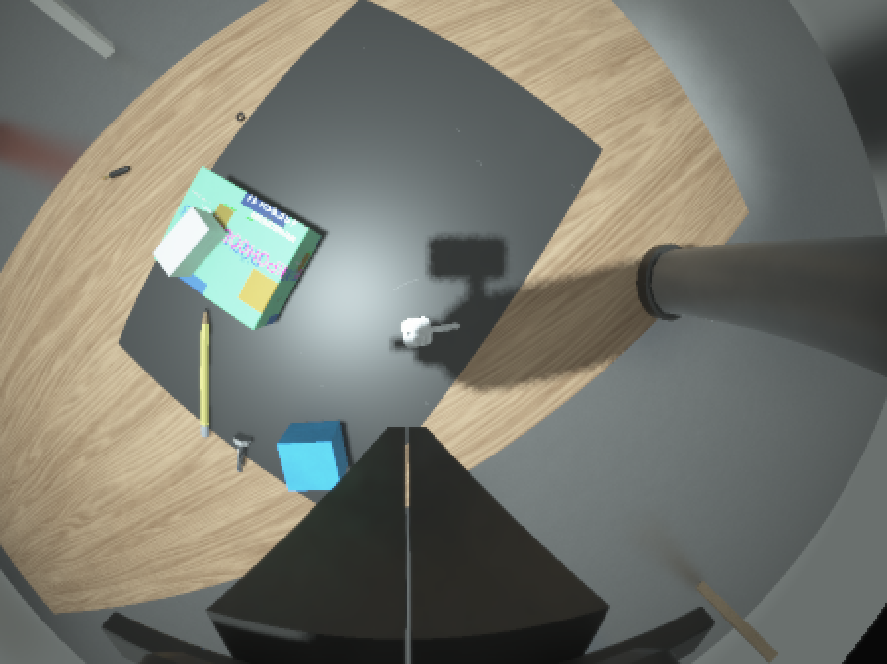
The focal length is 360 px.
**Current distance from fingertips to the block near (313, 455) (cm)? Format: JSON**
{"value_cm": 21.0}

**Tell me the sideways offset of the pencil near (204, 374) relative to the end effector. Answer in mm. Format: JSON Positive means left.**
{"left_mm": 213}

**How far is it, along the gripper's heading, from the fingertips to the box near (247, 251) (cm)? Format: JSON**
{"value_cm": 16.4}

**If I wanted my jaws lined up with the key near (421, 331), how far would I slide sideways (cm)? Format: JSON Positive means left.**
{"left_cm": -1.5}

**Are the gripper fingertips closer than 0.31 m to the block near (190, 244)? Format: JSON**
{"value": true}

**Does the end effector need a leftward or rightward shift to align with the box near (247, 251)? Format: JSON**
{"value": "left"}

